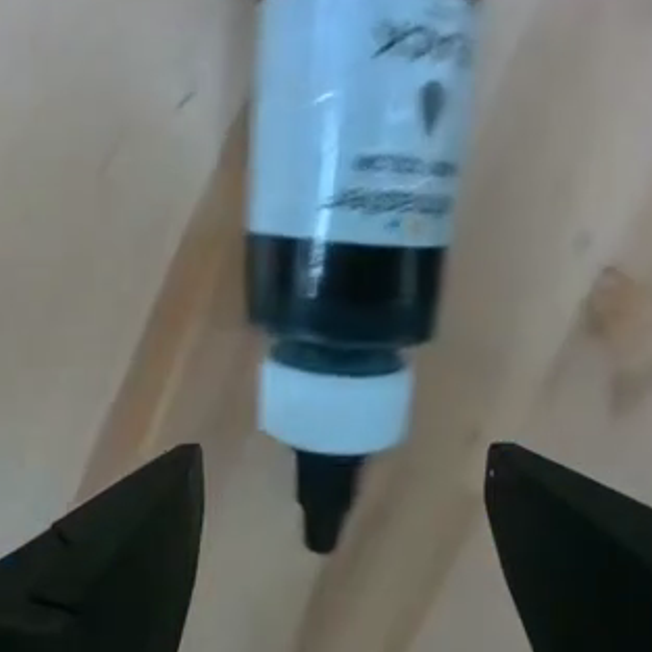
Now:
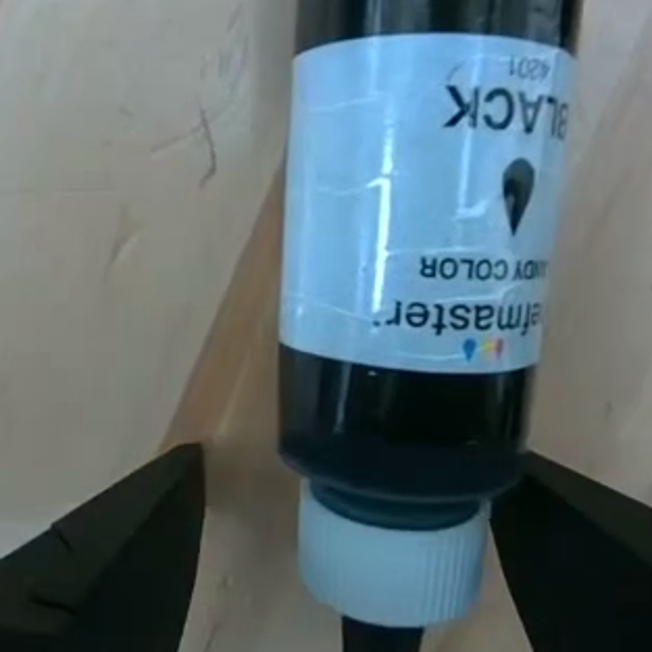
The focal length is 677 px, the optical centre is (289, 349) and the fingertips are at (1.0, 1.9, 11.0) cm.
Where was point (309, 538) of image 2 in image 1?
[269, 391]
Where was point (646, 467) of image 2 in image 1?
[542, 361]
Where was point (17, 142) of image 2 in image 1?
[29, 62]
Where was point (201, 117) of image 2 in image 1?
[178, 55]
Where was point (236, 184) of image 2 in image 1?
[206, 110]
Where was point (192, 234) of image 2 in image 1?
[171, 151]
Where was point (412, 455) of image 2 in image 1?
[350, 309]
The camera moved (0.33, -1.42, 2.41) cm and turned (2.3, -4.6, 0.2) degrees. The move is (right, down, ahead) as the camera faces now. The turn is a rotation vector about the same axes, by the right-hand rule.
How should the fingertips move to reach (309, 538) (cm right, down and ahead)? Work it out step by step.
Match in image 1: (269, 391)
Lens distortion: small
Corrected for the turn = (269, 391) rotated by (-2.3, 4.6, -0.2) degrees = (324, 418)
Disparity in y = 418 - 538 = -120 px
Pixels from centre = 418 - 349 = 69 px
Depth = (focal length · move down - pixels from centre · move ahead) / disparity = (677 · (-1.42) - 69 · 2.41) / (-120) = (-961.34 - 166.29) / (-120) = -1127.63 / (-120) = 9.4 cm
Right of the camera = (x - centre x) · depth / focal length = (309 - 289) · 9.4 / 677 = 0.3 cm
Down from the camera = (y - centre y) · depth / focal length = (538 - 349) · 9.4 / 677 = 2.6 cm
Offset = (right, down, depth) - fingertips = (0.3, 2.6, 9.4) - (1.0, 1.9, 11.0) = (-0.7, 0.7, -1.6) cm
Between the fingers? yes
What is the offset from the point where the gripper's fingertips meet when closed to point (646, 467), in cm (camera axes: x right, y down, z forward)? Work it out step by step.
Match in image 1: (542, 361)
Lens distortion: small
Corrected for the turn = (542, 361) rotated by (-2.3, 4.6, -0.2) degrees = (607, 388)
Disparity in y = 388 - 467 = -79 px
Pixels from centre = 388 - 349 = 39 px
Depth = (focal length · move down - pixels from centre · move ahead) / disparity = (677 · (-1.42) - 39 · 2.41) / (-79) = (-961.34 - 93.99) / (-79) = -1055.33 / (-79) = 13.4 cm
Right of the camera = (x - centre x) · depth / focal length = (646 - 289) · 13.4 / 677 = 7.1 cm
Down from the camera = (y - centre y) · depth / focal length = (467 - 349) · 13.4 / 677 = 2.3 cm
Offset = (right, down, depth) - fingertips = (7.1, 2.3, 13.4) - (1.0, 1.9, 11.0) = (6.1, 0.4, 2.4) cm
Between the fingers? no
